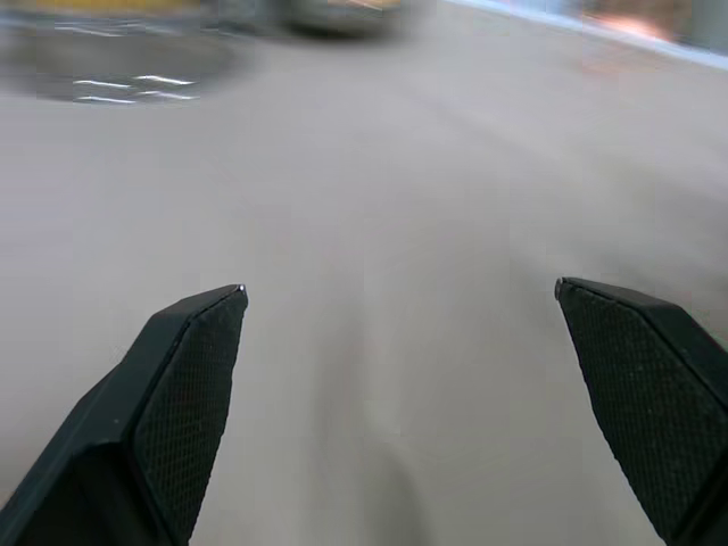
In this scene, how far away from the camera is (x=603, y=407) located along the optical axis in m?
0.08

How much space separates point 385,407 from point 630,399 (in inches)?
4.08

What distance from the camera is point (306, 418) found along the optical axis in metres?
0.16

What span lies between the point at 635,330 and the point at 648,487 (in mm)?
25

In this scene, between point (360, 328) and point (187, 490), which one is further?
point (360, 328)

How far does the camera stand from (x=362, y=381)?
0.17 metres

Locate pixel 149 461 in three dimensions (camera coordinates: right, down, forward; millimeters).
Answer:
(-28, 25, 59)

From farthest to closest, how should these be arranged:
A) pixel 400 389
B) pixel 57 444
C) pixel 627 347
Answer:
pixel 400 389
pixel 627 347
pixel 57 444

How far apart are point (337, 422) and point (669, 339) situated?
11.6 centimetres

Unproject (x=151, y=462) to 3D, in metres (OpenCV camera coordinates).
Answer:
(-0.028, 0.025, 0.059)

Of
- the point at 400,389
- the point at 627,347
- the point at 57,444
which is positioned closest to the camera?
the point at 57,444

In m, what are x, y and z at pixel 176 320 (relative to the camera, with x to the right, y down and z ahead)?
(-0.031, 0.008, 0.074)

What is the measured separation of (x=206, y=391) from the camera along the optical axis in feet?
0.25

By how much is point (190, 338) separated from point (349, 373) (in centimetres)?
11.2

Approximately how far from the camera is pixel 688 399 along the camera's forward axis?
62 mm

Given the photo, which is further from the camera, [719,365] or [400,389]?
[400,389]

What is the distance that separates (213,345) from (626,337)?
0.238 feet

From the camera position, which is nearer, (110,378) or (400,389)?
(110,378)

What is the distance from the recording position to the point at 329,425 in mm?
158

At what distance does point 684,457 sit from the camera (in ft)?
0.20

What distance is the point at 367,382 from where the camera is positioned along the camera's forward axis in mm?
175

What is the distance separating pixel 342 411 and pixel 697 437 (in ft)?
0.39

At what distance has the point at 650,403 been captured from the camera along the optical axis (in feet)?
0.23
